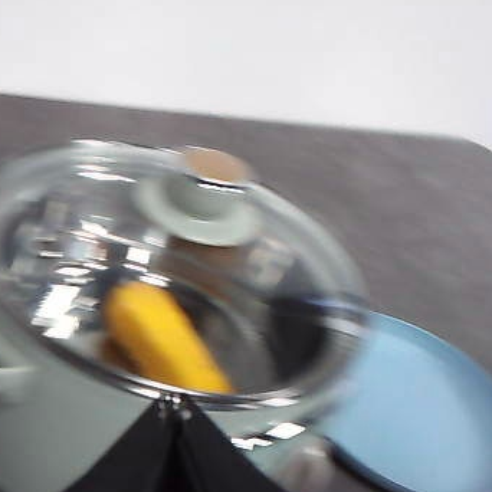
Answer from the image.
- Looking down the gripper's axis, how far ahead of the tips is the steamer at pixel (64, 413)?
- Approximately 15.0 centimetres.
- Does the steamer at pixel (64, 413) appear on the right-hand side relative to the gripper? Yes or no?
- no
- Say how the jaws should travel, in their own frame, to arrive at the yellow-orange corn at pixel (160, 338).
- Left 0.8 centimetres, down 10.2 centimetres, forward 25.0 centimetres.
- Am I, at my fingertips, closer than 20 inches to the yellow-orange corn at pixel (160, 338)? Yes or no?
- yes
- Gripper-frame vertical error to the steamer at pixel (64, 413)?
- Down 9.2 centimetres.
